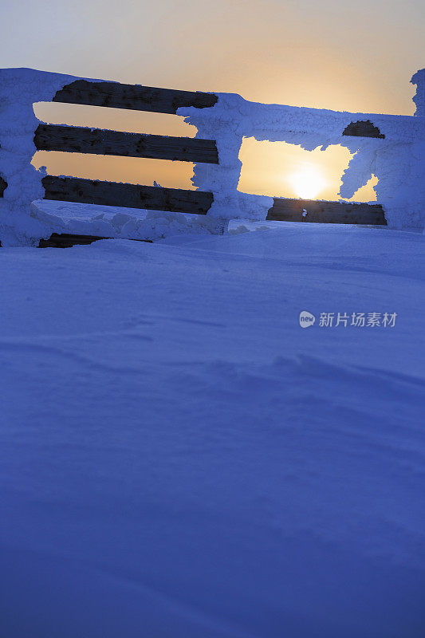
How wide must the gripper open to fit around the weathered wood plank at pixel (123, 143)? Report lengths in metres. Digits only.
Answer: 0.14
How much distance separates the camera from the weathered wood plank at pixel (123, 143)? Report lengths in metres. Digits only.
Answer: 3.92
